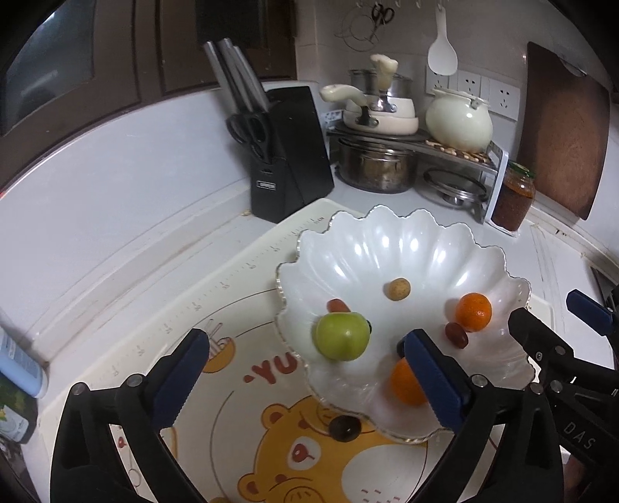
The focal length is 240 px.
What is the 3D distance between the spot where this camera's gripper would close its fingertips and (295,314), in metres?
0.083

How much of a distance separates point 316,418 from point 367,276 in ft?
0.598

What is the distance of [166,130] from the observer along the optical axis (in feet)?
0.900

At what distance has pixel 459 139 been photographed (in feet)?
1.195

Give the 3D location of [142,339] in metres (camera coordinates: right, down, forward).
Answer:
(-0.211, 0.099, 0.242)

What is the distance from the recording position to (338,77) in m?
0.487

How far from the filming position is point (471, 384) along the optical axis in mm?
61

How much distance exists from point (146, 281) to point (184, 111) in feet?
0.918

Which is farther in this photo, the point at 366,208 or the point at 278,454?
the point at 366,208

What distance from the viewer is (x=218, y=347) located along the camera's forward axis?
0.792 feet

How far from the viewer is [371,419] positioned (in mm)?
129

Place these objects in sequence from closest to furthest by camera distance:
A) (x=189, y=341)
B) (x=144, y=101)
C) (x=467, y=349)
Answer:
(x=189, y=341), (x=467, y=349), (x=144, y=101)

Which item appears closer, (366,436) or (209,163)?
(366,436)

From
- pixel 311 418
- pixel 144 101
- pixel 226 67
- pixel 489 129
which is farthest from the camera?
pixel 489 129

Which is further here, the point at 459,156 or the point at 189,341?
the point at 459,156

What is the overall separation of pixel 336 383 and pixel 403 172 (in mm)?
461

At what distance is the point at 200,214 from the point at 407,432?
41.6 cm

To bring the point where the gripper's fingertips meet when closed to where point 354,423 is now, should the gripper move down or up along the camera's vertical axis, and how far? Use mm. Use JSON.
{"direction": "down", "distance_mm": 96}

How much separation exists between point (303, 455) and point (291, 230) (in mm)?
328

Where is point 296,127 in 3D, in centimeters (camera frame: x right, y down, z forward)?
(-1.5, -21.1, 33.0)

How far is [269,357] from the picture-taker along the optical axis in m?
0.233

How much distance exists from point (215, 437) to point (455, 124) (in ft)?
2.009

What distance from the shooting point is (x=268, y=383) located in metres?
0.211

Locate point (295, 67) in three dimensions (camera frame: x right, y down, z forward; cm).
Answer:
(-2.9, -51.3, 46.7)

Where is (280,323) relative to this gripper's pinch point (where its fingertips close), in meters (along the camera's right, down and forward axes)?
(-0.020, 0.012, 0.050)

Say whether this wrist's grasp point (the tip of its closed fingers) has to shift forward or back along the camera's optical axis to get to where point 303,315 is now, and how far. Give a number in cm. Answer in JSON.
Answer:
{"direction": "forward", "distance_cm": 9.5}

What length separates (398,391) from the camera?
0.164 metres
